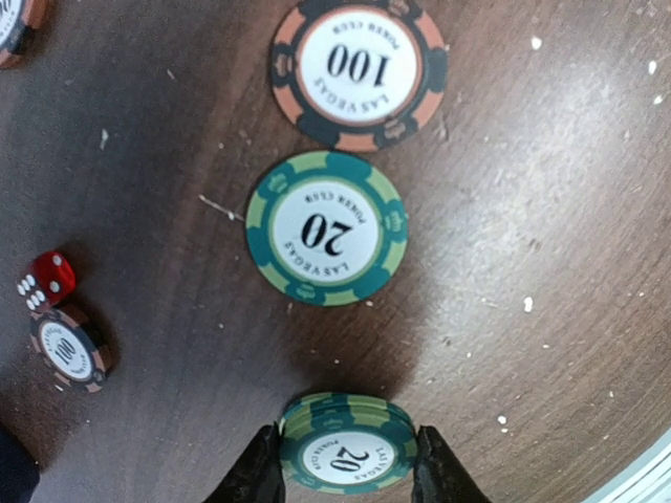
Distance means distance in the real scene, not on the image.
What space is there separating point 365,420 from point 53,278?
105mm

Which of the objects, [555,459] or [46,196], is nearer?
[46,196]

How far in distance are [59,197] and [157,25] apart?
62 millimetres

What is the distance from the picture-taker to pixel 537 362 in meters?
0.104

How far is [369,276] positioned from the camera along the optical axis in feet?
0.296

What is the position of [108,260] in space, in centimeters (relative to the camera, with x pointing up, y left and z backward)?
(0.1, 7.4, -9.4)

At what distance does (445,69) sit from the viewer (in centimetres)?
7.1

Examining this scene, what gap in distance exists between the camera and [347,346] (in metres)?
0.102

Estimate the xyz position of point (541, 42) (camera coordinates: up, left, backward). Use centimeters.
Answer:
(5.5, -4.9, -6.7)

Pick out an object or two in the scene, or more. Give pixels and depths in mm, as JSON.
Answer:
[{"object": "red die", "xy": [49, 276], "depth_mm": 87}]

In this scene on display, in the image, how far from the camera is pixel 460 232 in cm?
8.8

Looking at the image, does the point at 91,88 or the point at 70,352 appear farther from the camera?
the point at 70,352

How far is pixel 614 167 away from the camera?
3.06 inches

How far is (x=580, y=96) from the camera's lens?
71mm

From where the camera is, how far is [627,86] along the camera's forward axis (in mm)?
68

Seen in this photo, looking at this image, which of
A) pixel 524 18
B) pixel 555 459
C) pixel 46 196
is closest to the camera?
pixel 524 18

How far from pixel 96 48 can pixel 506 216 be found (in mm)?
122

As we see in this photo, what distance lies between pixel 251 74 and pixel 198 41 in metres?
0.017
